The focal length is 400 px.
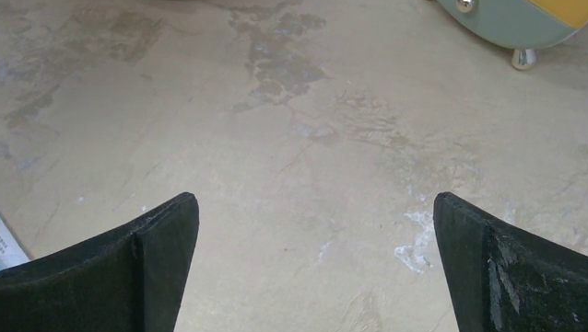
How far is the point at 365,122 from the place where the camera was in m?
0.434

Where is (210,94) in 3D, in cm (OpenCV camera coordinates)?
(-9.7, -8.4, 47.3)

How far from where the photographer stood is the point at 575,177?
379 millimetres

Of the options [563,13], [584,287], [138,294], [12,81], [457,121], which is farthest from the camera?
[12,81]

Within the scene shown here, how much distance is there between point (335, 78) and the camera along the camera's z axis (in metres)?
0.464

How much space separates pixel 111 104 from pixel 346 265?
0.330 metres

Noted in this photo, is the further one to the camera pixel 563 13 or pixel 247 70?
pixel 247 70

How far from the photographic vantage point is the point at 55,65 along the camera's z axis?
1.701 feet

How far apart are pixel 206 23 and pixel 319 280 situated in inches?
14.12

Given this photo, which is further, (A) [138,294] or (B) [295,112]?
(B) [295,112]

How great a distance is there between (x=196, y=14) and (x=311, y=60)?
17.6 centimetres

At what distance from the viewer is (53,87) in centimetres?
50.3

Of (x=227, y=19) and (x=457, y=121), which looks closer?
(x=457, y=121)

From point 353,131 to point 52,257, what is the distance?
0.364m

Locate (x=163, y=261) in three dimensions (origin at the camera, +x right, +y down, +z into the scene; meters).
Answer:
(-0.037, 0.028, 0.118)

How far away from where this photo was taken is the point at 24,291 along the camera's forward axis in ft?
0.214

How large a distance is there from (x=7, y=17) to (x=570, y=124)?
2.379ft

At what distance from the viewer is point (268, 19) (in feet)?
1.698

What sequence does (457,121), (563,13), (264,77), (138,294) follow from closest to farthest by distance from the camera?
1. (138,294)
2. (563,13)
3. (457,121)
4. (264,77)

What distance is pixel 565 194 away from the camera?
373 millimetres

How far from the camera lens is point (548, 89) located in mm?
427

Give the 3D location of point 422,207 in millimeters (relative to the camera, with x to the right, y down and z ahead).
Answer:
(126, 40, 384)

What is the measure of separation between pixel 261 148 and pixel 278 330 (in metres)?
0.183
